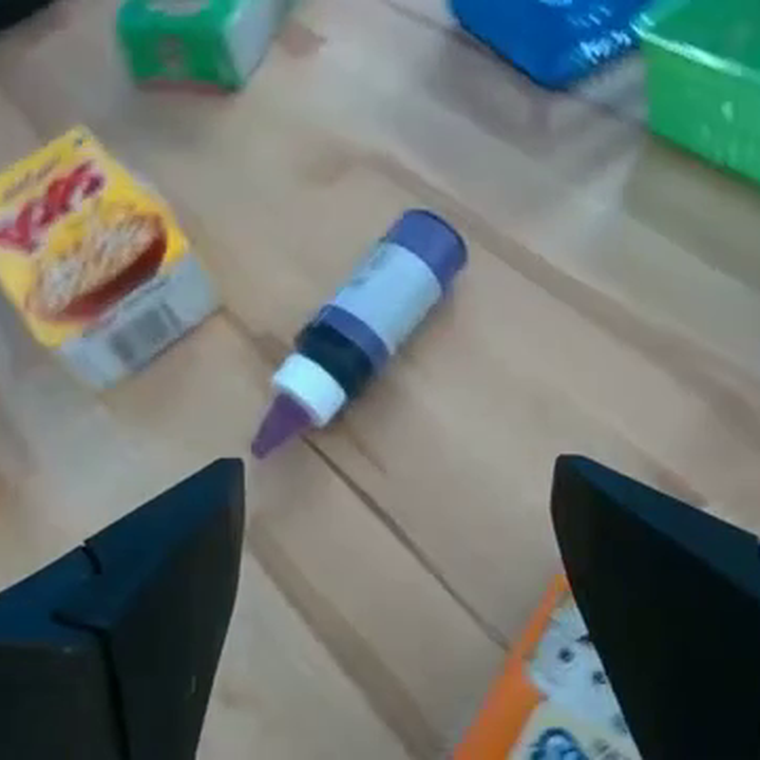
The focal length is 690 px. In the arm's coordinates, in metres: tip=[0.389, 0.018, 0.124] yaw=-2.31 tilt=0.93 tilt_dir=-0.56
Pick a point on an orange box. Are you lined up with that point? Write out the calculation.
Orange box: pixel (547, 693)
Going straight down, the gripper lands at: (480, 649)
Error right in the image ≈ 0.019 m
Error up in the image ≈ -0.018 m
Image right, in the arm's axes = (cos(yaw), sin(yaw)) = (cos(-2.31), sin(-2.31)) = (-0.674, -0.739)
Image up, in the arm's axes = (-sin(yaw), cos(yaw)) = (0.739, -0.674)
Move = error right · image right + error up · image up = 0.019 · (-0.674, -0.739) + (-0.018) · (0.739, -0.674) = (-0.026, -0.002) m
Target = tip + move = (0.389, 0.018) + (-0.026, -0.002) = (0.363, 0.016) m
Length of the move = √((-0.026)² + (-0.002)²) = 0.026 m
Lined up (within 0.02 m)? 0.026 ≥ 0.02, so no
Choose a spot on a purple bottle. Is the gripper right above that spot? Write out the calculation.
Purple bottle: pixel (368, 334)
Going straight down, the gripper lands at: (480, 649)
Error right in the image ≈ -0.030 m
Error up in the image ≈ 0.108 m
Image right, in the arm's axes = (cos(yaw), sin(yaw)) = (cos(-2.31), sin(-2.31)) = (-0.674, -0.739)
Image up, in the arm's axes = (-sin(yaw), cos(yaw)) = (0.739, -0.674)
Move = error right · image right + error up · image up = -0.030 · (-0.674, -0.739) + 0.108 · (0.739, -0.674) = (0.100, -0.051) m
Target = tip + move = (0.389, 0.018) + (0.100, -0.051) = (0.489, -0.033) m
Length of the move = √(0.100² + (-0.051)²) = 0.112 m
Lined up (within 0.02 m)? 0.112 ≥ 0.02, so no
